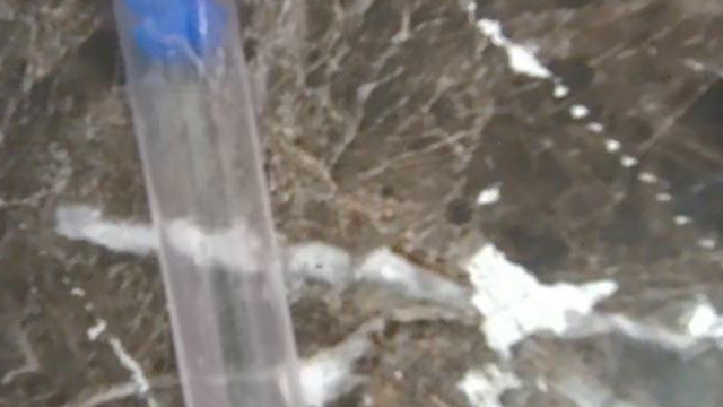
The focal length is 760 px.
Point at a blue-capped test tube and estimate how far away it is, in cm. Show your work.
Pixel: (227, 305)
Opposite edges: (184, 396), (299, 375)
Size in pixels = √((299 − 184)² + (396 − 375)²) = 117 px
Actual size ≈ 1.6 cm
Depth = focal length × actual size / size in pixels = 760 × 1.6 / 117 = 10.4 cm
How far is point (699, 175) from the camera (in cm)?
9.6
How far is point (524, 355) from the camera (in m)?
0.098
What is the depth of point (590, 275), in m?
0.097
